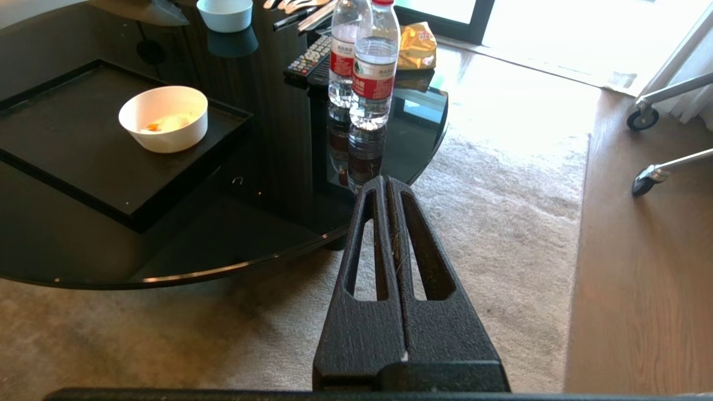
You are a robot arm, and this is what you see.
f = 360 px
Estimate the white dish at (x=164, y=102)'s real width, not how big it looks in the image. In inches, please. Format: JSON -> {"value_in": 5}
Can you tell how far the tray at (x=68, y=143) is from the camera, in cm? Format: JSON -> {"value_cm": 53}
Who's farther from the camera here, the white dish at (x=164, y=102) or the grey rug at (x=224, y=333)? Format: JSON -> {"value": "grey rug"}
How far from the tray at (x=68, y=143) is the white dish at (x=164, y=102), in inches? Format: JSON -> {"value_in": 6}
